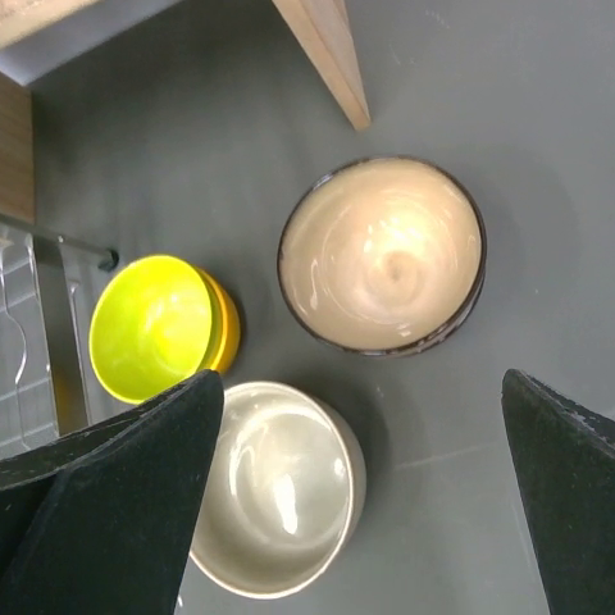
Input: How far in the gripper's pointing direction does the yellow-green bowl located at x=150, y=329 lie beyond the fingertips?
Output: 7 inches
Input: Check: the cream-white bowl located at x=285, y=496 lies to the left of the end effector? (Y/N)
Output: Y
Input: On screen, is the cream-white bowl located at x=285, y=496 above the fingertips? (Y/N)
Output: N
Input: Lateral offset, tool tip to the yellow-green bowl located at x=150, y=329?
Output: 7 inches left
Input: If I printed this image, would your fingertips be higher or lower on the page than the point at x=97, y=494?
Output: higher
